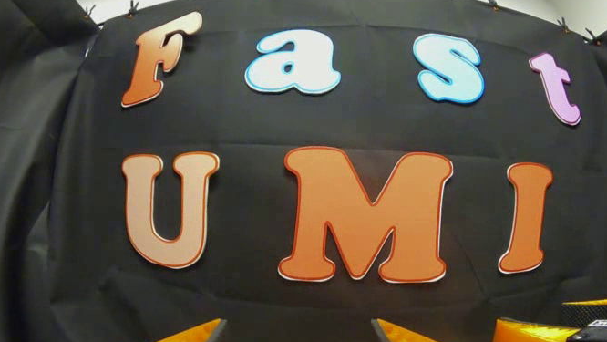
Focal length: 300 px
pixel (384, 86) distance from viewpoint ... 722 millimeters
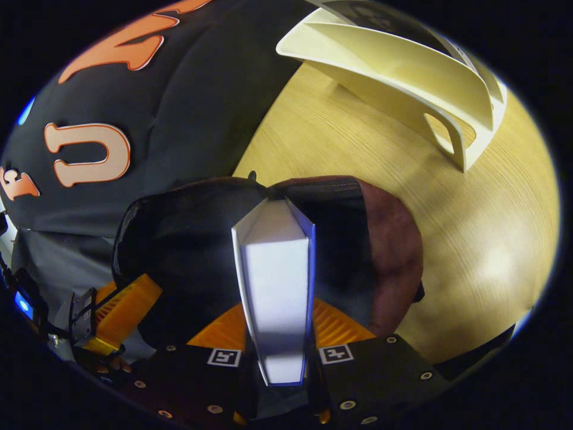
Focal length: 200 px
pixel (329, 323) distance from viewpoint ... 94 millimeters
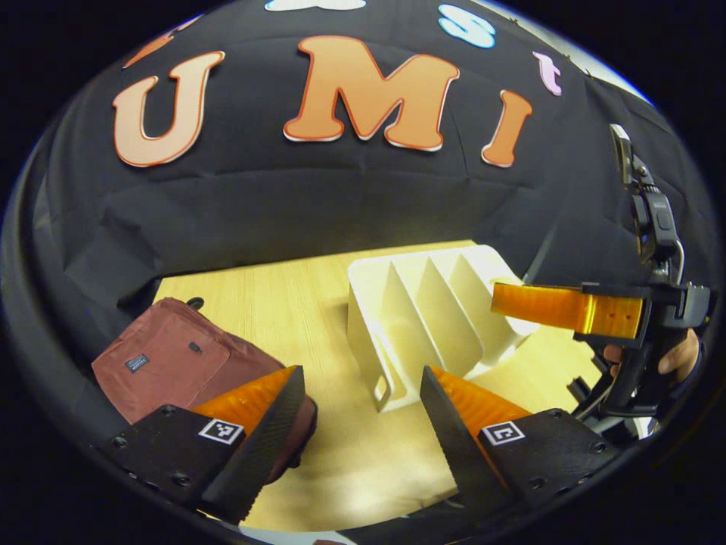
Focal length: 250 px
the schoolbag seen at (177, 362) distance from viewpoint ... 313 millimeters
